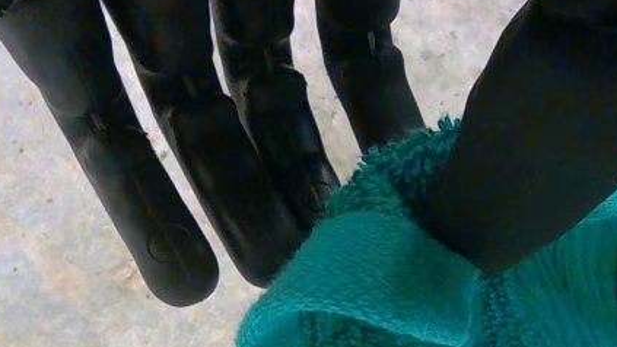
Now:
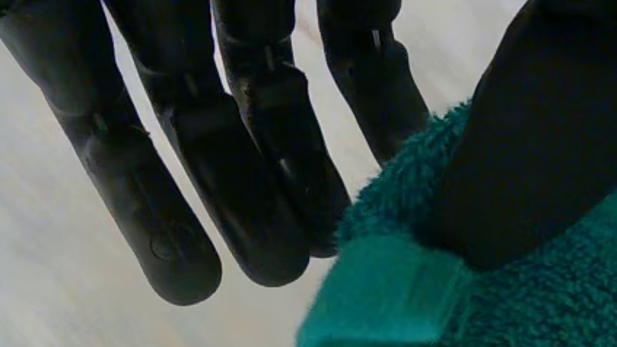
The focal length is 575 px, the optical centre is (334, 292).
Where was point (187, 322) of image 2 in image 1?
out of view
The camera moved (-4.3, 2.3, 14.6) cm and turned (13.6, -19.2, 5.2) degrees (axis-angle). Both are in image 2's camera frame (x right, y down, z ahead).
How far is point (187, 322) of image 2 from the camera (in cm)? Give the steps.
In image 1: out of view, so can't triangulate
Depth by eye ≈ 57.0 cm
